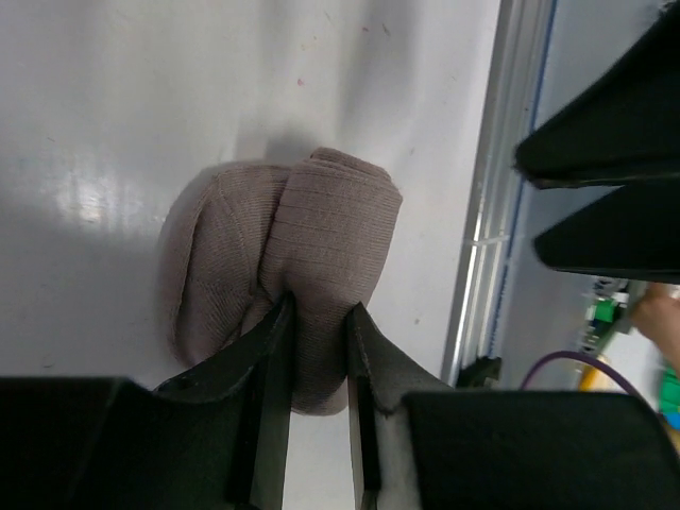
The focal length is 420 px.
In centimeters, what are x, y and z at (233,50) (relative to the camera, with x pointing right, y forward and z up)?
(-3.3, 12.9, 6.5)

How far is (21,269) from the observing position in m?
0.100

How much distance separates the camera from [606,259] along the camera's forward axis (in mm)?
136

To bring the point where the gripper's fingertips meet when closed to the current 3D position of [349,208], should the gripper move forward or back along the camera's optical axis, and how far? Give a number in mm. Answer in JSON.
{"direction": "back", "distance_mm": 20}

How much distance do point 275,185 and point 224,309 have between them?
4.2 cm

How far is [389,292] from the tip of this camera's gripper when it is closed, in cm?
8.5

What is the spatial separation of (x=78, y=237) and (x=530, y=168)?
12.1 cm

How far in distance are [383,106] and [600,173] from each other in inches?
4.32

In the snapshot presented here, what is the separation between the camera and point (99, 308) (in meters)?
0.116

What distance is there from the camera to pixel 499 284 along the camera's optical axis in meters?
0.345

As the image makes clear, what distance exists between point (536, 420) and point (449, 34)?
0.752 feet

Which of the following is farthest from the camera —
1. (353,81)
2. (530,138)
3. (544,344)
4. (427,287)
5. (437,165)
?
(544,344)

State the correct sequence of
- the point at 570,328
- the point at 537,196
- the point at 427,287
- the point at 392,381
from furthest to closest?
1. the point at 570,328
2. the point at 537,196
3. the point at 427,287
4. the point at 392,381

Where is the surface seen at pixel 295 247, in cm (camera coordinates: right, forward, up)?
(-1.3, 12.9, 0.3)

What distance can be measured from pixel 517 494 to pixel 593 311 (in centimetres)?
83.6

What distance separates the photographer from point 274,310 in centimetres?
12.2

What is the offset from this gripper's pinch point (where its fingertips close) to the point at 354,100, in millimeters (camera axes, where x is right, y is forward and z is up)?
(13, 24, 84)

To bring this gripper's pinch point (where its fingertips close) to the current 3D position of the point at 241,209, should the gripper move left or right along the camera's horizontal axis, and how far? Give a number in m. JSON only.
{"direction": "left", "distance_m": 0.023}

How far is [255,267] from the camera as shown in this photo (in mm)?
132

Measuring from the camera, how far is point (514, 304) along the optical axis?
38.2 centimetres

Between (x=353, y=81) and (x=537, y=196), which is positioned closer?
(x=353, y=81)

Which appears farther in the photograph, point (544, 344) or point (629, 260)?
point (544, 344)

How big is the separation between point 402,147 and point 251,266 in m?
0.112

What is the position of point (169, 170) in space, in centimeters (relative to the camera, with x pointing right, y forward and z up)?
(-5.0, 12.2, 2.6)

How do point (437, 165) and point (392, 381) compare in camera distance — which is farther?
point (437, 165)

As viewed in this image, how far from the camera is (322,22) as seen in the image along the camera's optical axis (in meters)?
0.152

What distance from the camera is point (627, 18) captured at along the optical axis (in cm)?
48.1
